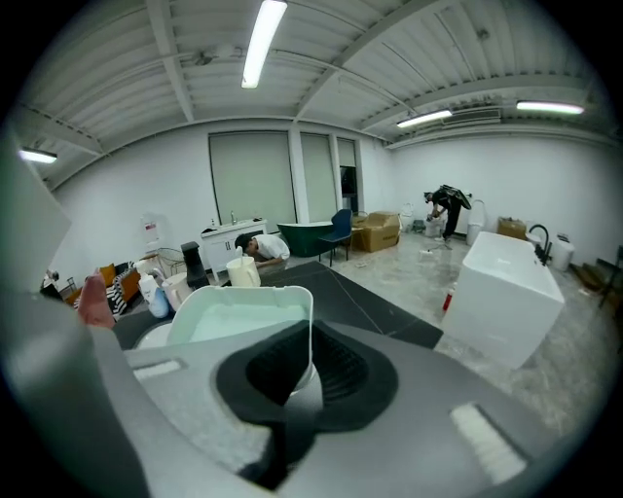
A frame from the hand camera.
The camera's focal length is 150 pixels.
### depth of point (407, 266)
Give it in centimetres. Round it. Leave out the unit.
193

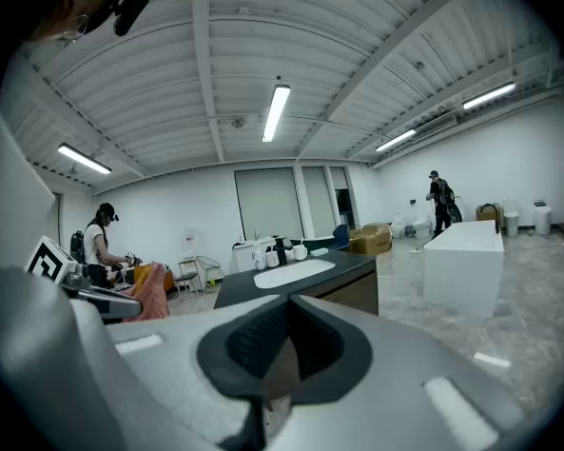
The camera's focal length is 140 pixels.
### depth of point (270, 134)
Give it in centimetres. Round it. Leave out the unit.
219

